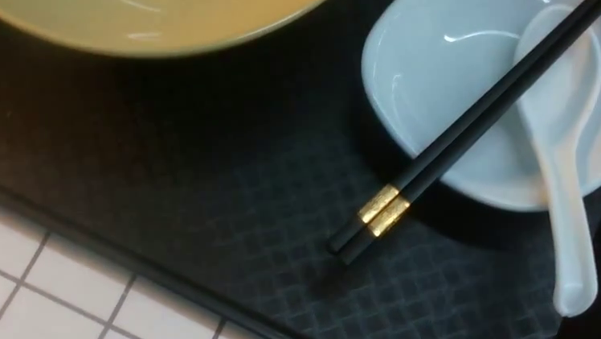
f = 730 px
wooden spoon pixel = not in this picture
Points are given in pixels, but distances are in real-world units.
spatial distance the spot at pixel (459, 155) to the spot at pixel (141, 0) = 0.171 meters
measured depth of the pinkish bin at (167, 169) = pinkish bin not found
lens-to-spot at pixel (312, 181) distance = 0.359 meters
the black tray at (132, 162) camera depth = 0.362 meters
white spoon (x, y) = (565, 162)
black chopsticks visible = true
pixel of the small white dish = (438, 81)
